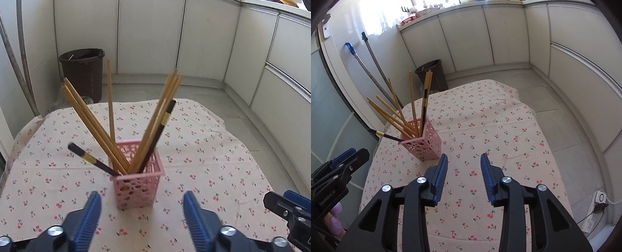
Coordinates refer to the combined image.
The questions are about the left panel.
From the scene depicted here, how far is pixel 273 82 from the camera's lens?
33.29 inches

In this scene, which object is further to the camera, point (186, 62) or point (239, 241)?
point (186, 62)

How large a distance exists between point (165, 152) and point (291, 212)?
1.051 feet

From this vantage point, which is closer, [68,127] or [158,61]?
[68,127]

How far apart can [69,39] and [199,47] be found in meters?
0.847

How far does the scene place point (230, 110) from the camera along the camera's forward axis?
1.185 m

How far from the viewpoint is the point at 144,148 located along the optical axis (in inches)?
11.11

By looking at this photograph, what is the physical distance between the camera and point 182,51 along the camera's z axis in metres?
1.183

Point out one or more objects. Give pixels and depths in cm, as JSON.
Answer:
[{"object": "pink holder", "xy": [138, 188], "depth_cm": 26.7}, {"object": "bench", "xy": [218, 164], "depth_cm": 41.2}]

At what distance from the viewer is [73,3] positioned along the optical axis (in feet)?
2.808

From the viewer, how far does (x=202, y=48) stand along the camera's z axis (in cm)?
118.7

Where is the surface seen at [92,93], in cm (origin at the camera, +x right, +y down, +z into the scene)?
(-34.6, -18.6, 98.2)

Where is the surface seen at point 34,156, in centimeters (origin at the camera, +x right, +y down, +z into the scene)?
(-28.3, 6.4, 36.6)

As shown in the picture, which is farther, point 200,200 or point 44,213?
point 200,200

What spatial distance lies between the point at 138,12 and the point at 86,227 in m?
1.170

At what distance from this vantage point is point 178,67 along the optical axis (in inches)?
49.46

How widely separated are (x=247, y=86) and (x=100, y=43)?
968mm

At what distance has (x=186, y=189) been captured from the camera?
0.348 m
